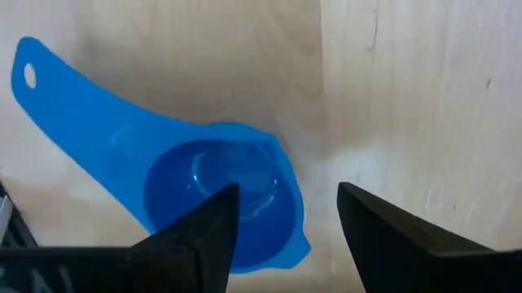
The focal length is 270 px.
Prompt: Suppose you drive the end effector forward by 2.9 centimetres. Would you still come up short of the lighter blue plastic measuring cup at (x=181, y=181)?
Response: no

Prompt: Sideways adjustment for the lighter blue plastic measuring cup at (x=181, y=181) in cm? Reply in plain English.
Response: It's 5.0 centimetres left.

